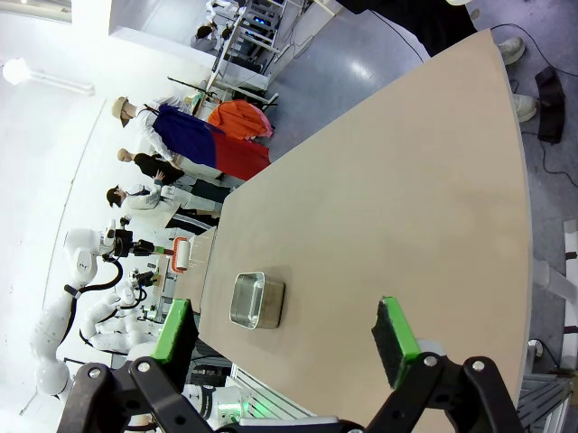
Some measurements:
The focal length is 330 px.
How far back from the lens is the point at (556, 362)? Measure in cm. Format: JSON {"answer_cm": 73.8}
Depth of the point at (320, 251) from the viewer? Measure in cm. Format: JSON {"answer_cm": 62.2}
What's the as-the-crow-flies distance from the point at (556, 362) to the point at (34, 310)? Measure in cm. Format: JSON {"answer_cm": 509.6}
Which is farther out, the point at (166, 350) or the point at (332, 178)? Format: JSON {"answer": "point at (332, 178)"}
From the camera's point of view, how much farther is the point at (34, 310) than the point at (354, 373)? Measure in cm. Format: JSON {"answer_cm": 288.6}
So how far away from us is the point at (117, 33) in this picture? Measure in cm. Format: JSON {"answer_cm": 318.1}
Based on this photo, what's the distance between the point at (117, 33) and the point at (320, 251)? Measure in cm. Format: JSON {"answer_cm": 414.9}
